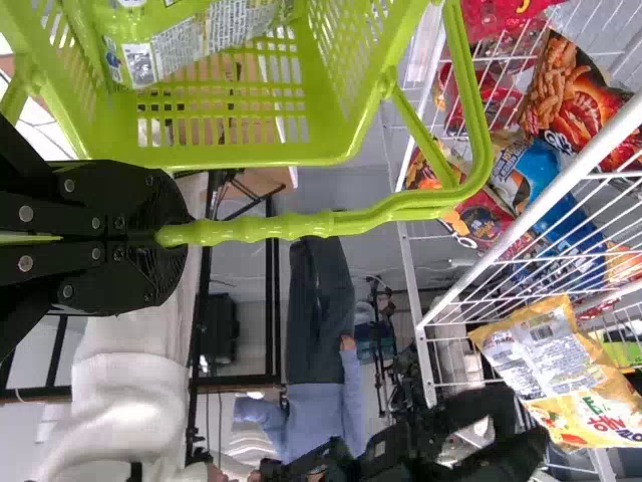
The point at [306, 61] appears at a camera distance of 37 centimetres.
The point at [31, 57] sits 21 centimetres from the camera.
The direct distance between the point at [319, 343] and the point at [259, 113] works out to 156 centimetres.
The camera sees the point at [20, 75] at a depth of 21 centimetres.
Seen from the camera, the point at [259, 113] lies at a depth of 36 centimetres.
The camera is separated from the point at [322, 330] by 183 centimetres.
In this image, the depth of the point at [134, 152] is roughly 31 centimetres.
